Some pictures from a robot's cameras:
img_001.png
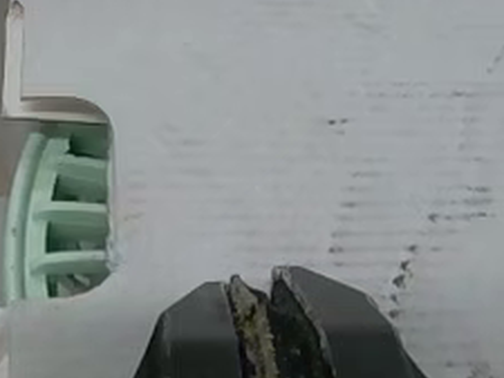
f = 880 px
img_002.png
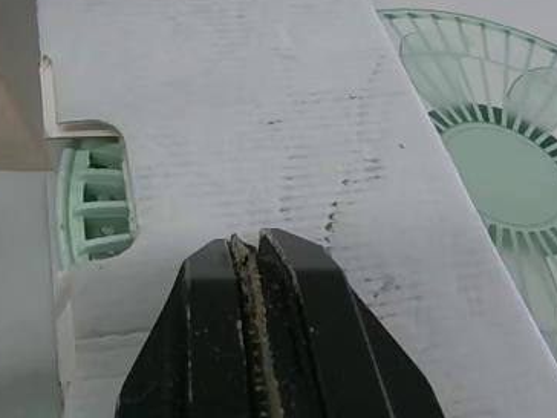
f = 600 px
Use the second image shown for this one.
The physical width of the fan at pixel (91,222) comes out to 1.4 cm.
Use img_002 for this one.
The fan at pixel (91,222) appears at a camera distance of 11.1 cm.
